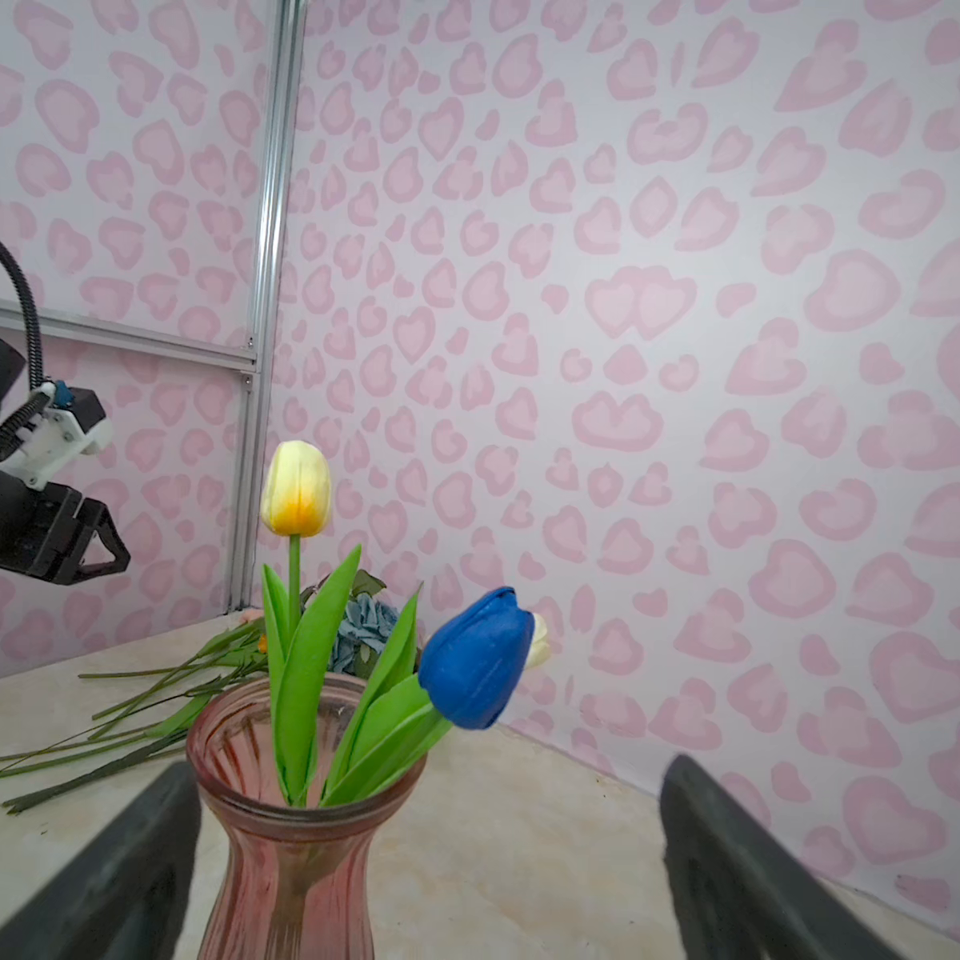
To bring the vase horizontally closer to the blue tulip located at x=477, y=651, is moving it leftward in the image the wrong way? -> Yes
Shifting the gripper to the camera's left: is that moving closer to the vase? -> Yes
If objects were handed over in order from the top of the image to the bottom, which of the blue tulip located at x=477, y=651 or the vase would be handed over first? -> The blue tulip
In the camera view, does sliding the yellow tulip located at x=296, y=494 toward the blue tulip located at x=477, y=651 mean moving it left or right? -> Right
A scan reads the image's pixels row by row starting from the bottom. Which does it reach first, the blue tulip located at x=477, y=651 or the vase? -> The vase
